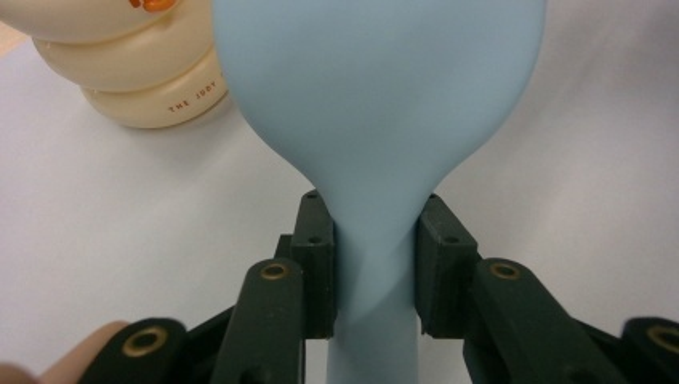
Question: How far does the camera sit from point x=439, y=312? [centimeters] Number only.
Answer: 7.4

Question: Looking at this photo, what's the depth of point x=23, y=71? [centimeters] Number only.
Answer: 26.6

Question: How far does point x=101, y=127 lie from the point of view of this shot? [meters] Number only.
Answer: 0.235

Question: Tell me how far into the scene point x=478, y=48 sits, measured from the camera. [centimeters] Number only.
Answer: 6.0

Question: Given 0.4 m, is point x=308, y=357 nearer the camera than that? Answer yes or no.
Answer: yes

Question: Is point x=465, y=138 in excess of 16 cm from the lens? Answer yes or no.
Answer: no

